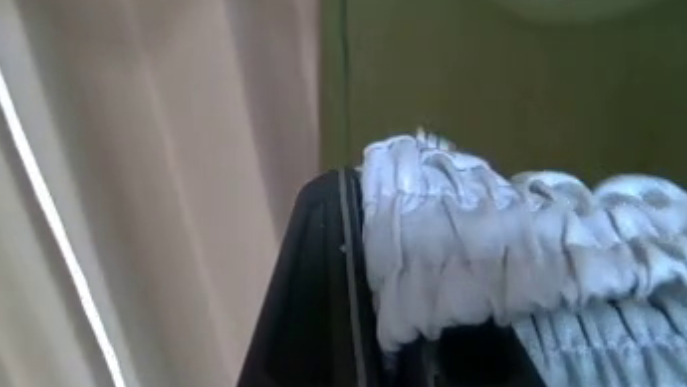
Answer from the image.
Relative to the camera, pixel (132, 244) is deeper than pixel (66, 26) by 12 centimetres.
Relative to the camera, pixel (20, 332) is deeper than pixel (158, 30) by 11 centimetres.
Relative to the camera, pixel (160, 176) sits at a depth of 63 centimetres.
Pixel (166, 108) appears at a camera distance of 60 centimetres.
